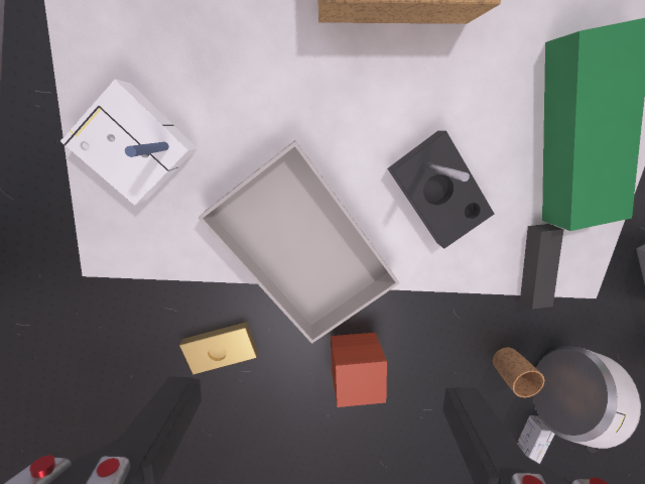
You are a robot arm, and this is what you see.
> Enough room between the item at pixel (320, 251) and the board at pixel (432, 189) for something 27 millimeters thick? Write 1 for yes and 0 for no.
1
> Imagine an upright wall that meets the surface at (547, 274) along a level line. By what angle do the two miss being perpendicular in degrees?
0°.
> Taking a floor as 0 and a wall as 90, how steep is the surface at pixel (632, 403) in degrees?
35°.
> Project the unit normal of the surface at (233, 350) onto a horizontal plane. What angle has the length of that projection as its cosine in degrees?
90°.
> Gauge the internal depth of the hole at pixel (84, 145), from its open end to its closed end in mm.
3 millimeters.
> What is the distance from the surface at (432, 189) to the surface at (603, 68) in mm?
140 millimeters.
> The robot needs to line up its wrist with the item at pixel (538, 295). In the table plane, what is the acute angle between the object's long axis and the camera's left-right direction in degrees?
85°.
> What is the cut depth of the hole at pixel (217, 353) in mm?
4 millimeters.
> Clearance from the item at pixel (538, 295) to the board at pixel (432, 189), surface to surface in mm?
47 millimeters.
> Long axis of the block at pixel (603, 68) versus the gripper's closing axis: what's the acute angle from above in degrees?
78°.
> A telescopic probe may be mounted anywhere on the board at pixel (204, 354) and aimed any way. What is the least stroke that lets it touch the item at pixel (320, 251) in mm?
43 millimeters.
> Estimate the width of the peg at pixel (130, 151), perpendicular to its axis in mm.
6 millimeters.
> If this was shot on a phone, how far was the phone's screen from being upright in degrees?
71°.
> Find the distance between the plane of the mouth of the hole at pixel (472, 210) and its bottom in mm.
11 millimeters.
